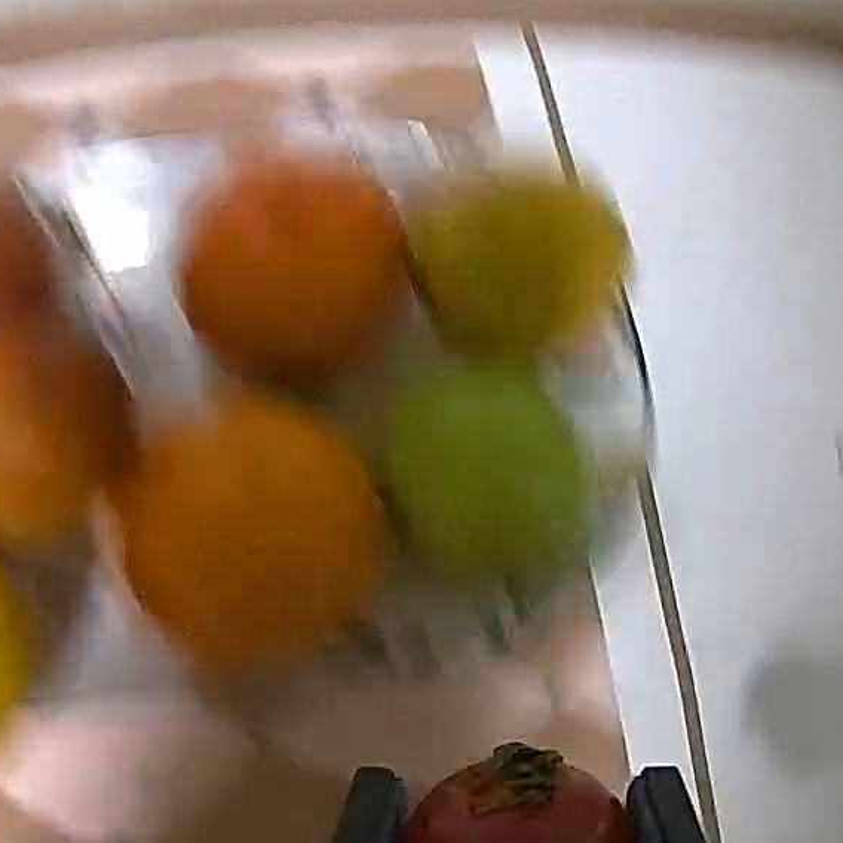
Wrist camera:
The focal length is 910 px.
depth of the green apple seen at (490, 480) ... 8.3in.
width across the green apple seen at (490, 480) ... 1.9in.
